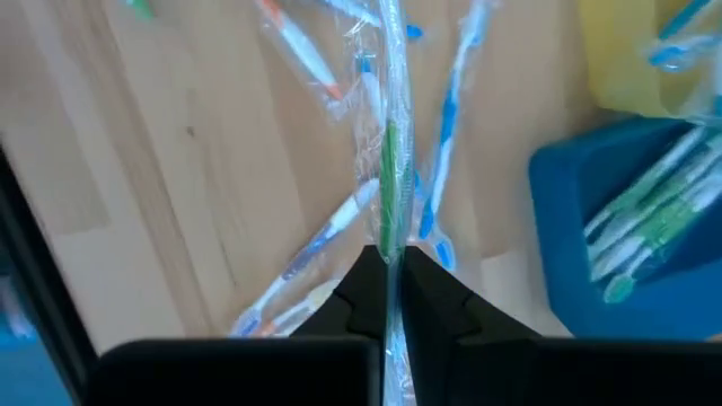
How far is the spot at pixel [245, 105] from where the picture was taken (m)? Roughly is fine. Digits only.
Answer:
0.27
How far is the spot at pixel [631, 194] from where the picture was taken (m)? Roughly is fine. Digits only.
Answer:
0.32
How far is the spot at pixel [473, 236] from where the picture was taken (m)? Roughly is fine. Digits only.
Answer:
0.32
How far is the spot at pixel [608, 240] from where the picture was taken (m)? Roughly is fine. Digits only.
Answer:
0.32
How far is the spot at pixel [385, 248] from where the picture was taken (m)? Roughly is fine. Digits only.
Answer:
0.10
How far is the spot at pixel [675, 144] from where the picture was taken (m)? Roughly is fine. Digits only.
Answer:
0.32
